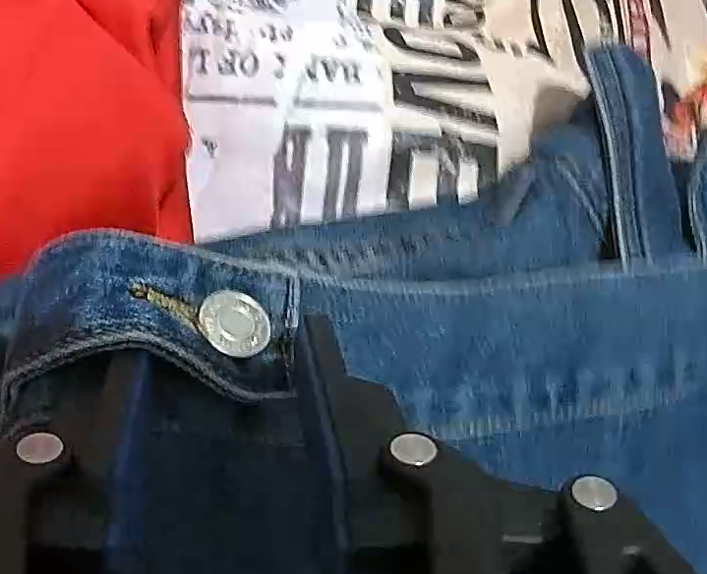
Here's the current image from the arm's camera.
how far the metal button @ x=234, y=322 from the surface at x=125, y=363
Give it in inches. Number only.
1.0
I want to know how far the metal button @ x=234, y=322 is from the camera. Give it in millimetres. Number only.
118
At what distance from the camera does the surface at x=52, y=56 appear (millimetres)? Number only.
134
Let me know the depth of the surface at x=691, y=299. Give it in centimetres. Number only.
17.7
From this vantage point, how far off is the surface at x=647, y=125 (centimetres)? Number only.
17.8
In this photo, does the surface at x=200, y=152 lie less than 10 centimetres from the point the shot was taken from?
no
